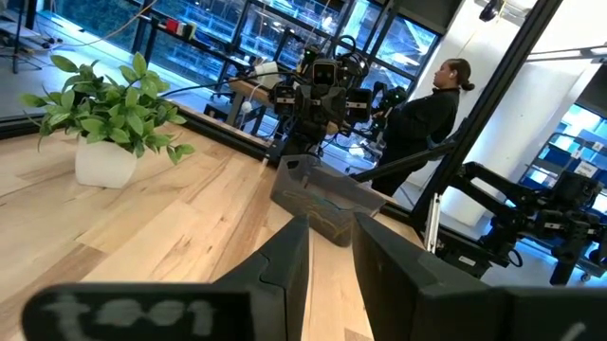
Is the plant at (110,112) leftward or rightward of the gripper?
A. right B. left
B. left
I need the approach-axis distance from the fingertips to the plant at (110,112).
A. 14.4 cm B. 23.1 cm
B. 23.1 cm
